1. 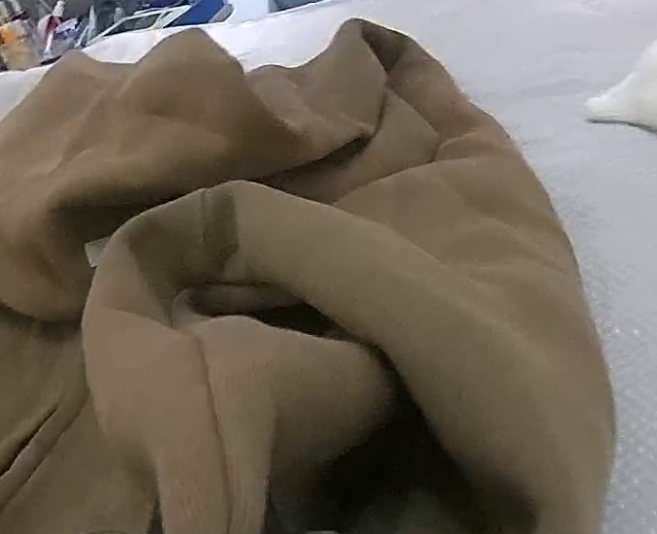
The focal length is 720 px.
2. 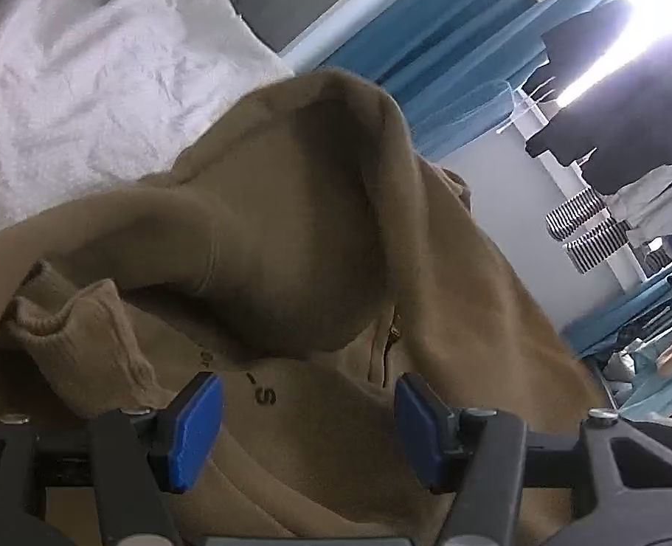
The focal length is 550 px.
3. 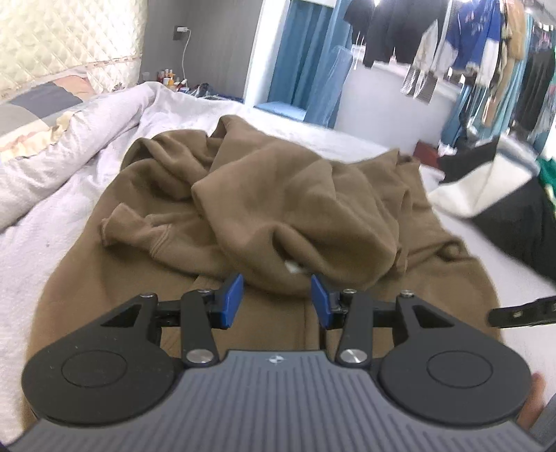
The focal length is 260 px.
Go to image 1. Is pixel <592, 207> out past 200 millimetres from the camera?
Yes
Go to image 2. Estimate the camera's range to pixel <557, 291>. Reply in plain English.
It's about 2548 millimetres away.
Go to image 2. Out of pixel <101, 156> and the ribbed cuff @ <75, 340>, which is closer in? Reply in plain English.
It looks like the ribbed cuff @ <75, 340> is nearer.
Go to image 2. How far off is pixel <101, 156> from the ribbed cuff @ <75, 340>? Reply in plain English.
I'd say 243 millimetres.
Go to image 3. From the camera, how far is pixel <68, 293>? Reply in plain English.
Around 180 millimetres.
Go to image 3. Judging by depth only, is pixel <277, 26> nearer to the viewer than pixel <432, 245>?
No
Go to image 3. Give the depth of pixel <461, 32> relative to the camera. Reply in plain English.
1018 millimetres from the camera.
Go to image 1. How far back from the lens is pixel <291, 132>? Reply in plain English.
318 millimetres.
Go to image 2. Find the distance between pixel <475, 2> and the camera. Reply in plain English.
It's about 2091 millimetres away.
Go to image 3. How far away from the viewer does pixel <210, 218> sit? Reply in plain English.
Around 231 millimetres.
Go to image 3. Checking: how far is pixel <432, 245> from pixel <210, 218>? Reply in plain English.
Just about 294 millimetres.
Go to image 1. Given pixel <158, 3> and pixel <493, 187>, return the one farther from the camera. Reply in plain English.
It's pixel <158, 3>.
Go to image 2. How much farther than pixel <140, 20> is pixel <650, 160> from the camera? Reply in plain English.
By about 773 millimetres.
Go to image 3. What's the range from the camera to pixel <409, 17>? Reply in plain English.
901 millimetres, roughly.
